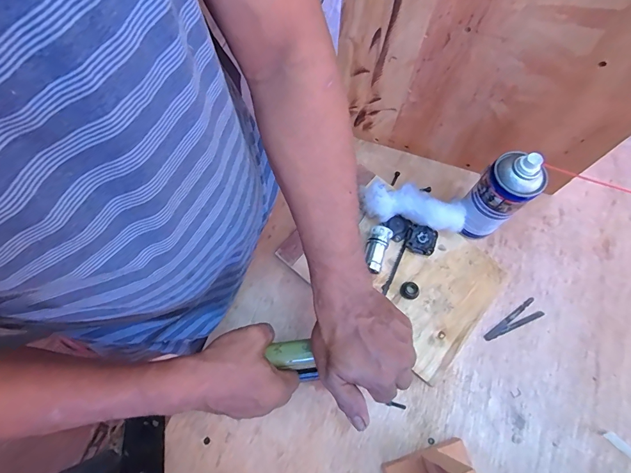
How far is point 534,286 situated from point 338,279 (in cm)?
35.6

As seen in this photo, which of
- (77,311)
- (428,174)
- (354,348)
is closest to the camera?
(77,311)

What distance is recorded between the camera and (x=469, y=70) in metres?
0.435

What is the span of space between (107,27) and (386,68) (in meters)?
0.391

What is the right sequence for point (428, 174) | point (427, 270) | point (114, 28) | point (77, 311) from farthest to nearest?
point (428, 174)
point (427, 270)
point (77, 311)
point (114, 28)

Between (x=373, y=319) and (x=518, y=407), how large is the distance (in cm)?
28.2

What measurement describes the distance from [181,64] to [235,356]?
0.806 feet

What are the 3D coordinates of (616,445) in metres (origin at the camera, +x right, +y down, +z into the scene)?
(0.379, 0.264, 0.453)

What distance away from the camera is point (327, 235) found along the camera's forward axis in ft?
1.073

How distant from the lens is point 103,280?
0.829 feet

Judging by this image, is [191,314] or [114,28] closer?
[114,28]

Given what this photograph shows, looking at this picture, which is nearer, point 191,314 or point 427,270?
point 191,314

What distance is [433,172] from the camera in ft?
1.958

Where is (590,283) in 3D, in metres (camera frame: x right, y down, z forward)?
(0.402, 0.069, 0.526)

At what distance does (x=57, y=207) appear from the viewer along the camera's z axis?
0.192 metres

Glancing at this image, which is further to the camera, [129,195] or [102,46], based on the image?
[129,195]

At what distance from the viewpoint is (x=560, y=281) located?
0.527 m

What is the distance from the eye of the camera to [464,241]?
546mm

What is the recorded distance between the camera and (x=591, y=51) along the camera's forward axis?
371 millimetres

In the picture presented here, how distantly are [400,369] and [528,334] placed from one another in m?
0.277

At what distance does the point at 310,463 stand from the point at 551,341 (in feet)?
1.198

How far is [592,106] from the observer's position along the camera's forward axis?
0.418m

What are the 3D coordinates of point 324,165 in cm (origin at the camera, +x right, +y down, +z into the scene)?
(0.7, -6.0, 30.4)
